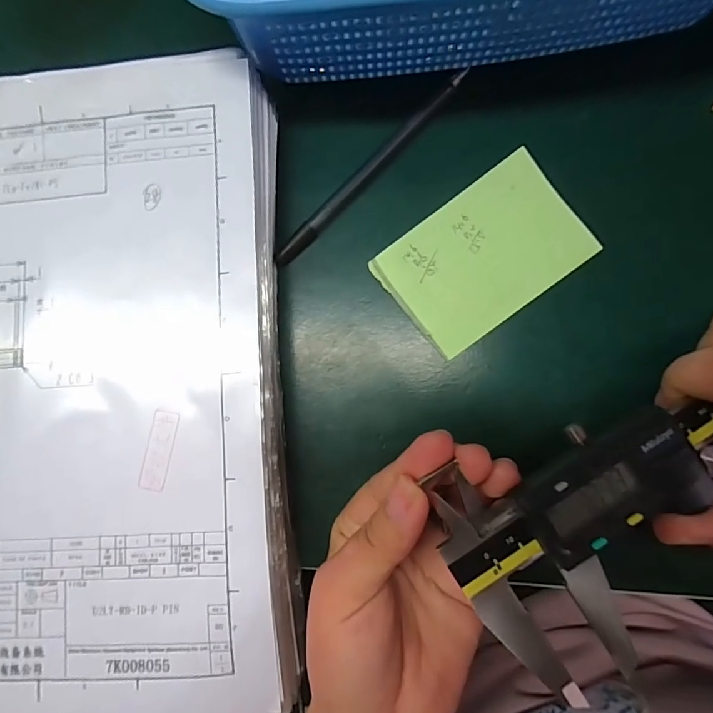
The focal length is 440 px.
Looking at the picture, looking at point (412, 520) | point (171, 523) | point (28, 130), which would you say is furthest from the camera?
point (28, 130)

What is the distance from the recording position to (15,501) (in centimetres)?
20.2

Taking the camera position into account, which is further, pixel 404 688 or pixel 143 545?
pixel 143 545

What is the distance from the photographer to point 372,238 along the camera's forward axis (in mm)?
235

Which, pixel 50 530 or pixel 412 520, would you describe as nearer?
pixel 412 520

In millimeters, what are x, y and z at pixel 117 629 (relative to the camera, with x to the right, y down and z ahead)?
(-104, 119, 191)

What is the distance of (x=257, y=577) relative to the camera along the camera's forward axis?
18.7cm

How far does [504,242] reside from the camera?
226mm

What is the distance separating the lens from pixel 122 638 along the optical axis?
0.191 metres

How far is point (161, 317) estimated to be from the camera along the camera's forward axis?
0.206 metres

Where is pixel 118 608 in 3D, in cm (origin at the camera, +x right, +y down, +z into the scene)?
(-10.4, 11.0, 19.2)

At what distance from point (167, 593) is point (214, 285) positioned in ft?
0.453

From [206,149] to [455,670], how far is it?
251mm

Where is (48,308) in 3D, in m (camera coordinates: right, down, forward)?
(-0.149, -0.023, 0.212)

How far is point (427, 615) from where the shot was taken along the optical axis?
180mm

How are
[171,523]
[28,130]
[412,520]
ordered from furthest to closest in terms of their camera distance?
[28,130] > [171,523] > [412,520]

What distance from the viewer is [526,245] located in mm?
225

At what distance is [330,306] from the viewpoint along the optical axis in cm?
23.2

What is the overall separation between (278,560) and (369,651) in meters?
0.057

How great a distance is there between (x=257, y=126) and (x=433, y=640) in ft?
0.794

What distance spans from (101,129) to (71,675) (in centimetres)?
25.1

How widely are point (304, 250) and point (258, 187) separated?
0.040 m
